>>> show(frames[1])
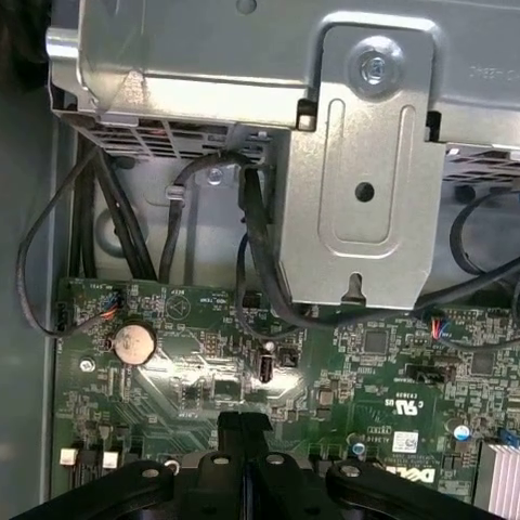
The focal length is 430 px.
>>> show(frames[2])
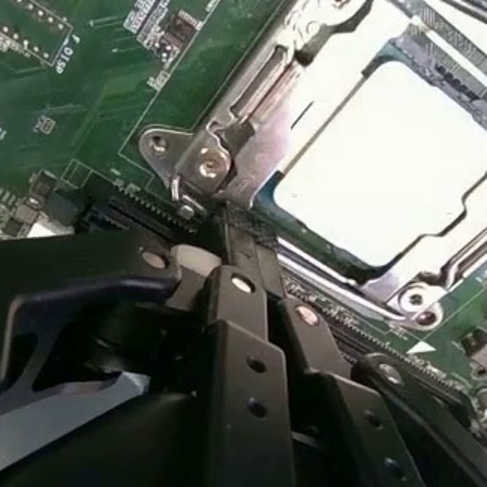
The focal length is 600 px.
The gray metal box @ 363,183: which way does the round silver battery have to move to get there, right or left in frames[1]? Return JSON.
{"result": "right"}
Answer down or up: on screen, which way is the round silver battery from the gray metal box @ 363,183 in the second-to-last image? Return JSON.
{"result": "down"}
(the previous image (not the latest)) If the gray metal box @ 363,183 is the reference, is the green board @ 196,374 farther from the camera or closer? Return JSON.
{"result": "farther"}
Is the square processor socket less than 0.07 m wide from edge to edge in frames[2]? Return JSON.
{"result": true}
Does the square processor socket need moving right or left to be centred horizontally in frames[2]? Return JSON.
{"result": "left"}
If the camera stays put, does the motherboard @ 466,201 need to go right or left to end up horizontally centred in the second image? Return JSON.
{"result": "left"}
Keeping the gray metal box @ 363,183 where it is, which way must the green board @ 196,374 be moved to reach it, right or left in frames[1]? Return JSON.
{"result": "right"}
